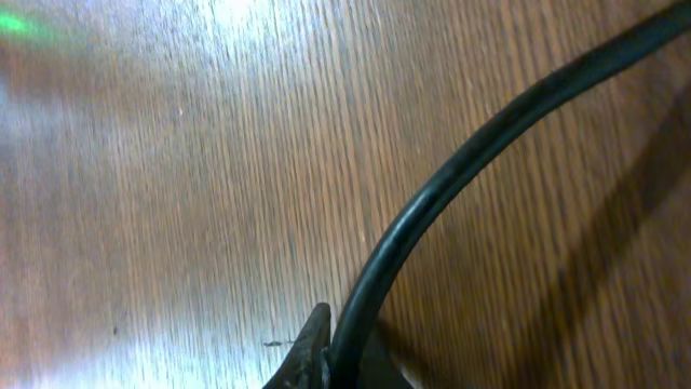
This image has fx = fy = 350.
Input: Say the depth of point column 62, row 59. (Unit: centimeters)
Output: 16.3 centimeters
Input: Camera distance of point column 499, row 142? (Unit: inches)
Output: 2.9 inches
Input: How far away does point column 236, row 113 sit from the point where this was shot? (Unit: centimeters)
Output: 12.1 centimeters
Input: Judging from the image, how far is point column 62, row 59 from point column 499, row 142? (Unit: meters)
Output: 0.195 meters
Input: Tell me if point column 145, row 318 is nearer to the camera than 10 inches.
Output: Yes
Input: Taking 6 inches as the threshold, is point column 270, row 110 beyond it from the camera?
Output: No
